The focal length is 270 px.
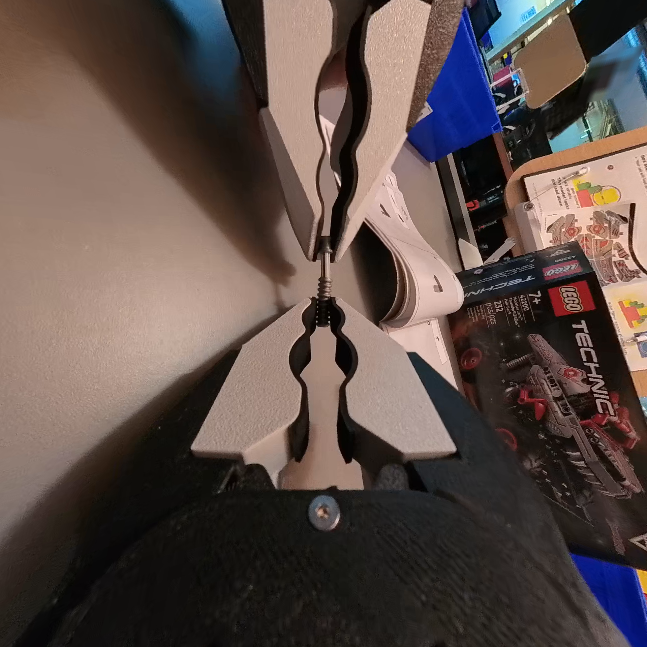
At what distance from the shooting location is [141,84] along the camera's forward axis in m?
0.119

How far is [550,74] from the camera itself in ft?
4.488

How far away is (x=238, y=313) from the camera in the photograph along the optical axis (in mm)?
129

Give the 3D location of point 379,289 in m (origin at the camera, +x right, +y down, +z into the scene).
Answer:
(0.048, -0.029, 0.233)

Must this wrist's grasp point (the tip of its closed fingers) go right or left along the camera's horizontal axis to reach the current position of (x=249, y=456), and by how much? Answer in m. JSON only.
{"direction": "left", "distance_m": 0.017}

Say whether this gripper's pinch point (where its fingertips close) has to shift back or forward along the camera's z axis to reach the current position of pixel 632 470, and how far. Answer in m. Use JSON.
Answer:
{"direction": "forward", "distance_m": 0.086}

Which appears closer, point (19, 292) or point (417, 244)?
point (19, 292)

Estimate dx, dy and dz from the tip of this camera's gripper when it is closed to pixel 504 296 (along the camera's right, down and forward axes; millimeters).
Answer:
(204, -16, 153)

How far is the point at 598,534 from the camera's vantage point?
0.251 meters

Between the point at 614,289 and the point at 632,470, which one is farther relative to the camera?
the point at 614,289

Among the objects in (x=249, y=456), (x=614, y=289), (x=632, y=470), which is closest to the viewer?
(x=249, y=456)

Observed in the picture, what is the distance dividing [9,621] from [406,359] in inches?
4.76

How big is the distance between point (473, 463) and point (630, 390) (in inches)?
11.78

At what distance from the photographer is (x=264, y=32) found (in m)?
0.093

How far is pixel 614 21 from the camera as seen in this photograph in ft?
3.910

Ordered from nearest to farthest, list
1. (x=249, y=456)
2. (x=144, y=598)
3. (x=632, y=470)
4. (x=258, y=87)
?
(x=144, y=598) → (x=249, y=456) → (x=258, y=87) → (x=632, y=470)

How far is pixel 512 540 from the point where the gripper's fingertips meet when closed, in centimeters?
12.1

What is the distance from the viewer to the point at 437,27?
0.348ft

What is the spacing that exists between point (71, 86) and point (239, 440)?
5.47 inches

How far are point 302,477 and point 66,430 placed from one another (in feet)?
0.317

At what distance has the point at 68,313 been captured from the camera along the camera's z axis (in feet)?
0.278

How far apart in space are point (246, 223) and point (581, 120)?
287.68 inches

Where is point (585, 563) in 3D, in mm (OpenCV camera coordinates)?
(308, 282, 319)

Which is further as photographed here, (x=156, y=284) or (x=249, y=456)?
(x=156, y=284)

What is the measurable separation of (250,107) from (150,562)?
0.694ft

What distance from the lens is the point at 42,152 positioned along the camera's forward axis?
0.292ft

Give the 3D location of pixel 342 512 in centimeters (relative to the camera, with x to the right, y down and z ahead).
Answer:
(0.3, 3.5, 5.0)
